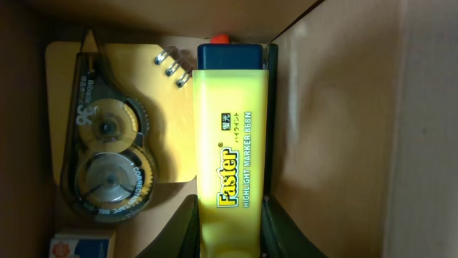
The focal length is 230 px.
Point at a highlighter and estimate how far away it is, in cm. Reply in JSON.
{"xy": [230, 78], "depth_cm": 7.2}
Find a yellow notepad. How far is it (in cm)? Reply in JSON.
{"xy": [147, 85], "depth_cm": 12.9}
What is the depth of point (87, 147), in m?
0.118
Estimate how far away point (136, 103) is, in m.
0.122
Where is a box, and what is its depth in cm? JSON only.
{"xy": [363, 158], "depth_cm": 6.7}
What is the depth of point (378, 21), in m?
0.064
